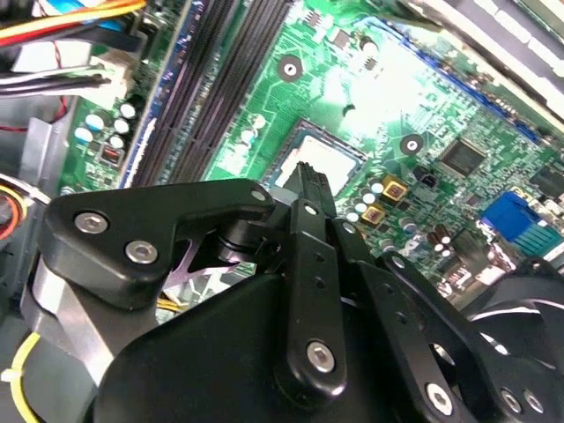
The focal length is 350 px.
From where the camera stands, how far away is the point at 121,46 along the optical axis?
127 mm

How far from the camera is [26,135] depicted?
7.44 inches

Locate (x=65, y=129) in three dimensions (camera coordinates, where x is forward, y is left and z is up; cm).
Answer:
(18.4, 11.5, 4.2)

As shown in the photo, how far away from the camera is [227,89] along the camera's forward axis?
0.163m

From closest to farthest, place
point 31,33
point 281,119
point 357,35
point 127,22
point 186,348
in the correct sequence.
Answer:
point 186,348 → point 31,33 → point 127,22 → point 357,35 → point 281,119

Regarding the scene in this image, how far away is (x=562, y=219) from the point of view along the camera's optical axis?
0.618 feet

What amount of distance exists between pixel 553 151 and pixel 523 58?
0.124 m

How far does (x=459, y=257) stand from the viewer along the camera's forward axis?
21.0 cm

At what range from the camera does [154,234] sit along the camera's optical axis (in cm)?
7.8

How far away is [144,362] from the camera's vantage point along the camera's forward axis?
0.180 ft

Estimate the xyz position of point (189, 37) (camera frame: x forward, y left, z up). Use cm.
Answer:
(14.1, 3.7, 7.0)

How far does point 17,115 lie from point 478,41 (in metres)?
0.215

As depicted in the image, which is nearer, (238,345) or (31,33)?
(238,345)

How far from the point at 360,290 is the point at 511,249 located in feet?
0.521

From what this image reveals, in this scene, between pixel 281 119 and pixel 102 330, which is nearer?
pixel 102 330

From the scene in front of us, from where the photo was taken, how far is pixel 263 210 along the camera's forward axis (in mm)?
109

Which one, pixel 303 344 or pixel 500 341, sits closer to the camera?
pixel 303 344

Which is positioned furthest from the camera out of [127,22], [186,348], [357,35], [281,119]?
[281,119]

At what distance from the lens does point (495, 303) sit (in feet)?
0.568

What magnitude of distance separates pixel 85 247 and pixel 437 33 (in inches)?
3.89

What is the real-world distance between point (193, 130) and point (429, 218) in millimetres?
146

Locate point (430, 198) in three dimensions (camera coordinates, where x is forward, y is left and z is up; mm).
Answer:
(203, -87, 6)

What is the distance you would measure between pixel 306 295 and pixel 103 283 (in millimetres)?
41
